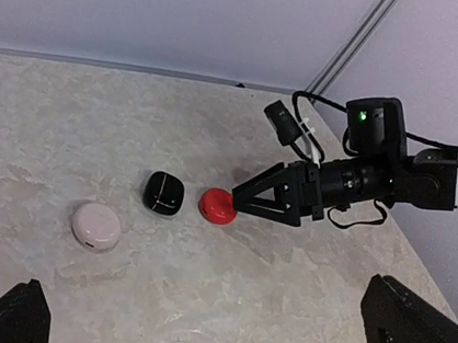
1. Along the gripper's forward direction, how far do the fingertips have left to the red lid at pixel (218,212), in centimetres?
about 29.5 cm
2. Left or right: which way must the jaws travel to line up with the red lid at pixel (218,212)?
right
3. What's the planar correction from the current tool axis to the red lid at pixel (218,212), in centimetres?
2.3 cm to the right; 21.7 cm down
